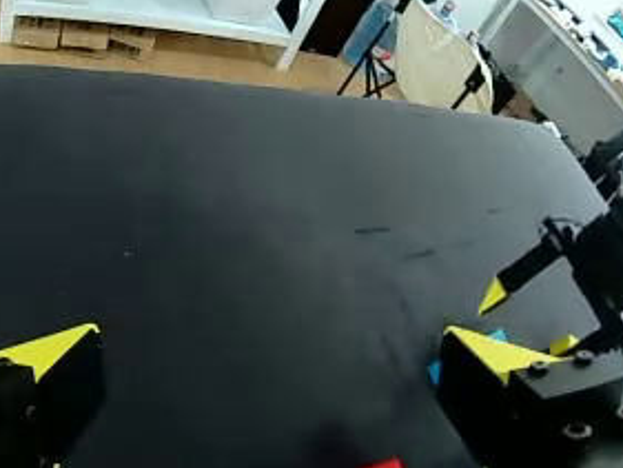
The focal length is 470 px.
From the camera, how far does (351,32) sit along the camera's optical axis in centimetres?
201.2

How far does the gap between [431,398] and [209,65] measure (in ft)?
5.27

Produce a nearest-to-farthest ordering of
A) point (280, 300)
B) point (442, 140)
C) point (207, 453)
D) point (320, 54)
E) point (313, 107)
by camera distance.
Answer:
point (207, 453) < point (280, 300) < point (313, 107) < point (442, 140) < point (320, 54)

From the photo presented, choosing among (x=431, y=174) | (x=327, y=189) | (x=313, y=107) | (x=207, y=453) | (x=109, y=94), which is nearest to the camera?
(x=207, y=453)

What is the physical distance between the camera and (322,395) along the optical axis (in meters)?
0.31

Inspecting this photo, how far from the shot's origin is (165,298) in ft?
0.96

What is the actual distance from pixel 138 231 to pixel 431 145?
1.282ft

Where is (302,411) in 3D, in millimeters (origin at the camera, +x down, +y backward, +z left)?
(118, -295, 4)

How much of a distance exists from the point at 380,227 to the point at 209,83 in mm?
218

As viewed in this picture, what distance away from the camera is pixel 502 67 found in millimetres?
3073

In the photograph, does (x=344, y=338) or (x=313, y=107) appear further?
(x=313, y=107)

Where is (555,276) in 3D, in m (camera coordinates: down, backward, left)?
(0.063, -0.539, -0.311)

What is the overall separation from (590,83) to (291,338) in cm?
329.1

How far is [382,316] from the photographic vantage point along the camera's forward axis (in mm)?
374

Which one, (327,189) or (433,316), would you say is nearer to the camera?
(433,316)

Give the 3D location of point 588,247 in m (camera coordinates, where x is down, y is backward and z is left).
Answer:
(0.018, -0.317, -0.214)

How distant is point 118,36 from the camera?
57.02 inches

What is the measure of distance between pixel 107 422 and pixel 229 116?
0.29m

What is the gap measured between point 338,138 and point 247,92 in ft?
0.35

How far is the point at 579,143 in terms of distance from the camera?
2.88m

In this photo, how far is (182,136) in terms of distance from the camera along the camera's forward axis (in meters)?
0.38

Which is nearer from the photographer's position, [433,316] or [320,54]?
[433,316]

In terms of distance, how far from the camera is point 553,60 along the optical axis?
2.93 metres
